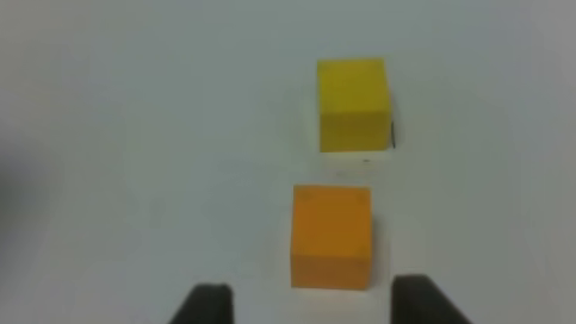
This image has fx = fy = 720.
The orange cube is roughly four centimetres across.
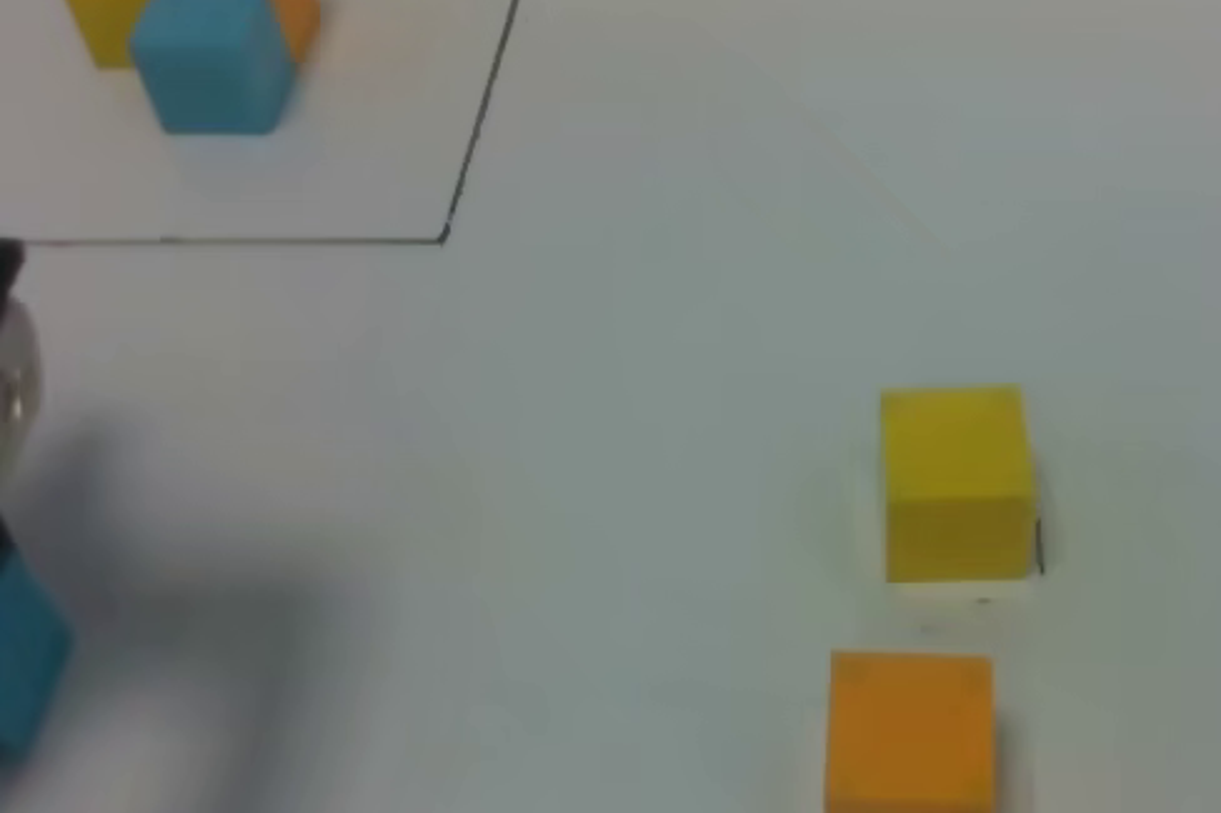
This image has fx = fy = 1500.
The yellow block @ (957,484) is roughly four centimetres across.
